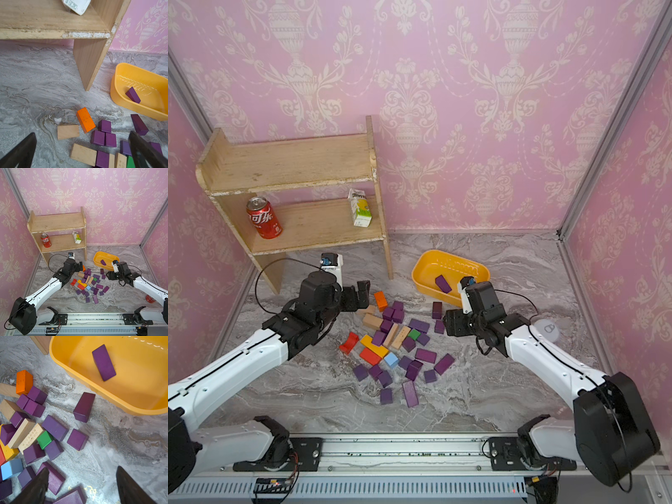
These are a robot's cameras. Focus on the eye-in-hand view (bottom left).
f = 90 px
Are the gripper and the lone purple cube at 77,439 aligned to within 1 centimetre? no
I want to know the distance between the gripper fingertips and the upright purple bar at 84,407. ~12.6 centimetres
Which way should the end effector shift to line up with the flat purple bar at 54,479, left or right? left
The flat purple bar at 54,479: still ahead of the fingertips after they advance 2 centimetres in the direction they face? yes
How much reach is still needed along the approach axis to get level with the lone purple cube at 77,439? ~8.1 centimetres
